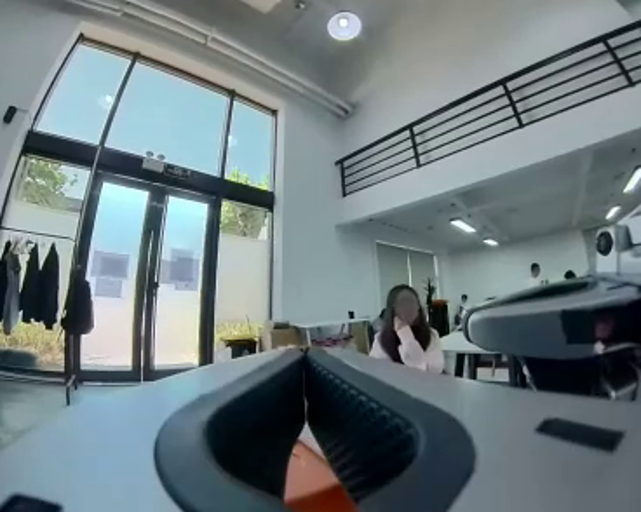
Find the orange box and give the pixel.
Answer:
[319, 500]

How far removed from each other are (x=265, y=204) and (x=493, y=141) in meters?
3.292

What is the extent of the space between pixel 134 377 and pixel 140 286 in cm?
106.4

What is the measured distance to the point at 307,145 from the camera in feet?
14.113

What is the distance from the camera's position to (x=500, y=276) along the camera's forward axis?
244.36 inches

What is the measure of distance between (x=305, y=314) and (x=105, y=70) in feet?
14.885

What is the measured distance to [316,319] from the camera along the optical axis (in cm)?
402.8

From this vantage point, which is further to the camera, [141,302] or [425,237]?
[425,237]

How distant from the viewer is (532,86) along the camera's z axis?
7.948ft

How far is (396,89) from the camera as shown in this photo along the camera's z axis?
12.633 ft

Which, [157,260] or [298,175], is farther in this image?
[298,175]

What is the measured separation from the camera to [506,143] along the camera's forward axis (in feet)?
8.752

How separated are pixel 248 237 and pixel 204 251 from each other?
69.6 centimetres

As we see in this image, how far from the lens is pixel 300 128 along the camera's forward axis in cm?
423.2

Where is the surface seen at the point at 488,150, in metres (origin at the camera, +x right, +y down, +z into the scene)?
(2.120, -1.266, 2.827)

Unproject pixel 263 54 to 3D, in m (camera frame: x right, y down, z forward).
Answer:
(-0.861, -3.144, 3.354)

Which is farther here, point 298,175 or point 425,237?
point 425,237

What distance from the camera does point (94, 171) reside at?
2.326 metres
